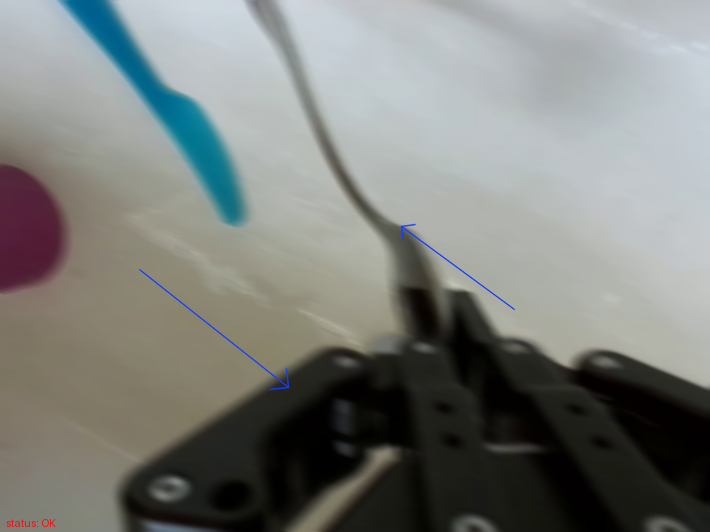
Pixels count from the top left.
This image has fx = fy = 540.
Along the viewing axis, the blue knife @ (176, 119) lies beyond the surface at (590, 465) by 215 mm.
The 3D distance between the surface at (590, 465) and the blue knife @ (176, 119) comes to 277 mm.
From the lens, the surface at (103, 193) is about 318 mm away.
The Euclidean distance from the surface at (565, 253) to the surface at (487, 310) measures 52 mm.
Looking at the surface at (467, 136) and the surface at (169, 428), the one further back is the surface at (169, 428).
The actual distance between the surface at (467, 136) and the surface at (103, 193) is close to 212 mm.
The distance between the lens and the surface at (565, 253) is 292 mm.
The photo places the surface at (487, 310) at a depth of 308 mm.
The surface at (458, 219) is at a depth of 294 mm.
